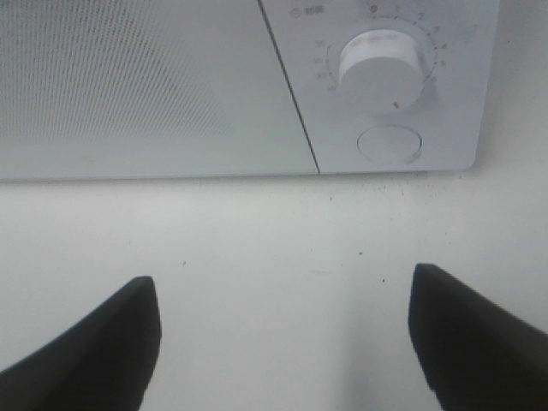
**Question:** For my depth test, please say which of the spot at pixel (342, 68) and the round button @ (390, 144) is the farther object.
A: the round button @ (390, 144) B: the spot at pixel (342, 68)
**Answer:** A

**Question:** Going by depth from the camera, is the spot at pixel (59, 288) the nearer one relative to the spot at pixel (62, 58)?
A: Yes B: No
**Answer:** B

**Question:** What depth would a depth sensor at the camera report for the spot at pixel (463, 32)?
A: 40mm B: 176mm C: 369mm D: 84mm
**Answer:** B

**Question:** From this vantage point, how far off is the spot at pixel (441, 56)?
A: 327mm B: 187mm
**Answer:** B

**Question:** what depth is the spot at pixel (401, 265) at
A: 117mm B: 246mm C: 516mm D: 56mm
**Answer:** B

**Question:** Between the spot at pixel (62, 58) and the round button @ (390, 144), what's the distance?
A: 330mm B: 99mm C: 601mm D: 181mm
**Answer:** D

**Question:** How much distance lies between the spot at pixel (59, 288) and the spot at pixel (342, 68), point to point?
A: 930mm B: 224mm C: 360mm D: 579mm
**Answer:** B

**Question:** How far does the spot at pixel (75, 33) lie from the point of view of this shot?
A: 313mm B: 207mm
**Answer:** B

